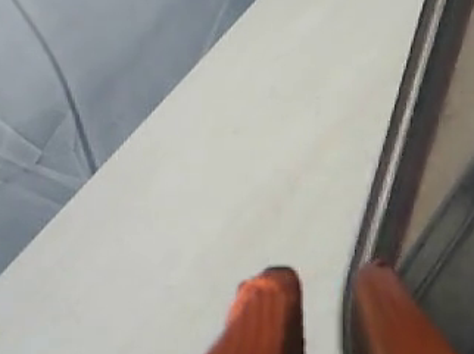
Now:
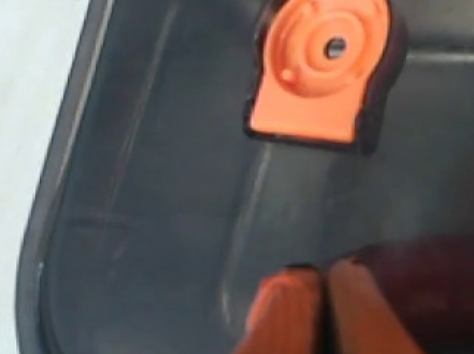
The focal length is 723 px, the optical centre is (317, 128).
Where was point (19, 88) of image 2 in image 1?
[317, 208]
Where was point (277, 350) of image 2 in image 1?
on the gripper
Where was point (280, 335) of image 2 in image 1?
on the gripper
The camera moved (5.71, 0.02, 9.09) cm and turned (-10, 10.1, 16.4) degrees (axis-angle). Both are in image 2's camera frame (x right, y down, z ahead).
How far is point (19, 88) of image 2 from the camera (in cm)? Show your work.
In image 1: (317, 208)
Lens distortion: small
Without the rotation = (317, 208) rotated by (10, -10.1, -16.4) degrees = (195, 98)
Disparity in x = 195 - 19 = 176 px
Pixels from centre = 195 - 317 = -122 px
Depth = (focal length * move right - pixels from centre * move ahead) / disparity = (723 * 5.71 - (-122) * 9.09) / 176 = (4128.33 - (-1108.98)) / 176 = 5237.31 / 176 = 29.8 cm
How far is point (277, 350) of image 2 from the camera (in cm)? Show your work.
In image 1: it moves with the camera, so can't triangulate
Estimated depth ~ 8.8 cm
